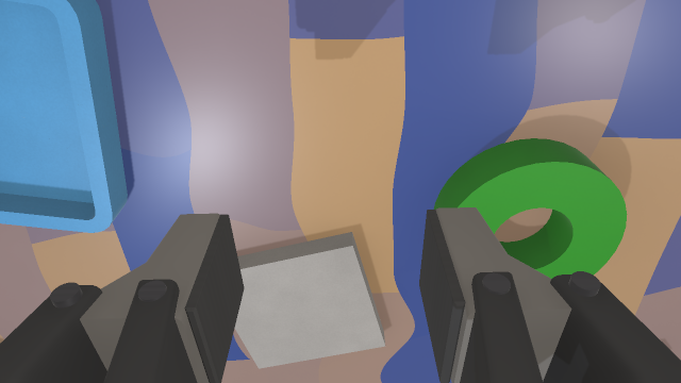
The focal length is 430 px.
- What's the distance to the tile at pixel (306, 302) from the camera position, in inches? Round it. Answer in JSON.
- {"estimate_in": 8}
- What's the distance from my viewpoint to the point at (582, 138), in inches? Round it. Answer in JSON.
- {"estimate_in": 7}
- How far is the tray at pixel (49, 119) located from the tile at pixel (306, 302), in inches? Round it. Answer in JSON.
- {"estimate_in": 5}
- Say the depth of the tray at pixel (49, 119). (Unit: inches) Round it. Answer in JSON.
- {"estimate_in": 6}
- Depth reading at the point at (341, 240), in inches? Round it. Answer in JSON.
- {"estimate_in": 7}
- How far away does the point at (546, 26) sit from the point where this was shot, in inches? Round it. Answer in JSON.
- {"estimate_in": 6}
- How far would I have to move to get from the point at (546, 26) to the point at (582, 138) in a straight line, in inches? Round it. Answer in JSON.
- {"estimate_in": 2}
